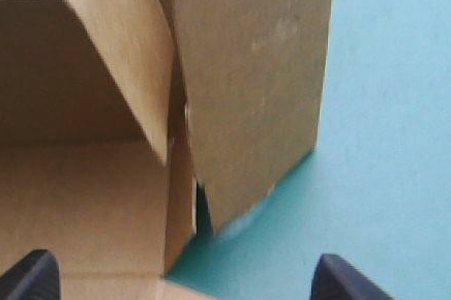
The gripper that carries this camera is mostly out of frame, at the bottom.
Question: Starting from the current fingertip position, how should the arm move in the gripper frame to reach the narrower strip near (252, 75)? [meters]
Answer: 0.034 to the right, then 0.022 up, then 0.140 forward

